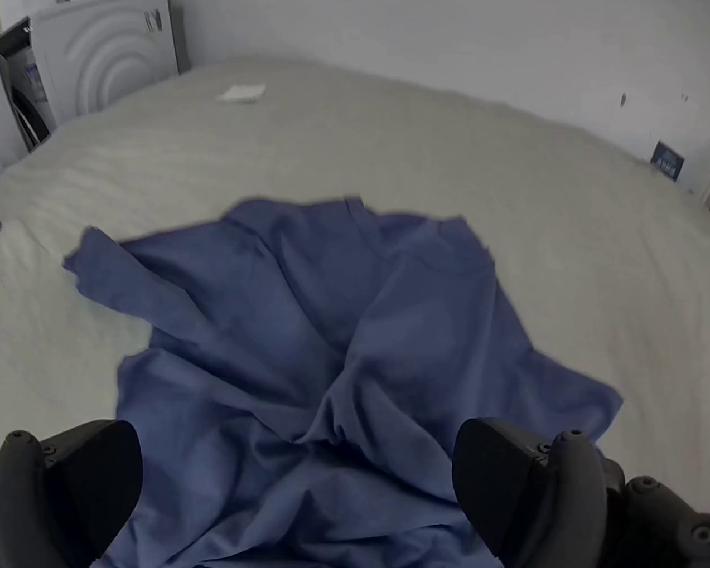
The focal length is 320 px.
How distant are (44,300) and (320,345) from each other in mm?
271

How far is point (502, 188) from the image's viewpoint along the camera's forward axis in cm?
41.2

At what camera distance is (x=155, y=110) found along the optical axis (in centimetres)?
48.3

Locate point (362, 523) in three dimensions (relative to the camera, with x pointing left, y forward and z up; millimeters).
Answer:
(-10, 140, -128)

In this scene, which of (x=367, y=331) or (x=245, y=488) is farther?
(x=367, y=331)

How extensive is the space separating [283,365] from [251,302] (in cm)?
5.9

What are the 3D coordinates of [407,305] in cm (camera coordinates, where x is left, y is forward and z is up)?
(-4.1, 24.2, -1.7)

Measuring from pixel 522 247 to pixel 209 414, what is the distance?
1.132 ft

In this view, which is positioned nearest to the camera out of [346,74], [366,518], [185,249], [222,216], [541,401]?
[366,518]

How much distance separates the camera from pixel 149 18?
0.610 m

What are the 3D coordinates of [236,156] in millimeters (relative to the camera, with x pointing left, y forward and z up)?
(153, 376, 170)

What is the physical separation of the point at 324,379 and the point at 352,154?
322mm

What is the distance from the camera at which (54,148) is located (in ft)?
1.227

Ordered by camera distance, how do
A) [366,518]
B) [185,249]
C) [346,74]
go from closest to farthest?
[366,518], [185,249], [346,74]

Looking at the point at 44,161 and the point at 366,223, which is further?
the point at 44,161

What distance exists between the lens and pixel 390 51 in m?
0.823

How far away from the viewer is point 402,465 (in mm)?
157

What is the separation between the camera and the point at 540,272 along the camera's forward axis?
314 mm

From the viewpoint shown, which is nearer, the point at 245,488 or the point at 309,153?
the point at 245,488

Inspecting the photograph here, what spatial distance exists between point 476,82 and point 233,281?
99.4cm

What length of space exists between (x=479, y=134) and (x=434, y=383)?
21.34 inches

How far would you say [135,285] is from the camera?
19.9 cm

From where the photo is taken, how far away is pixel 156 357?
172 millimetres
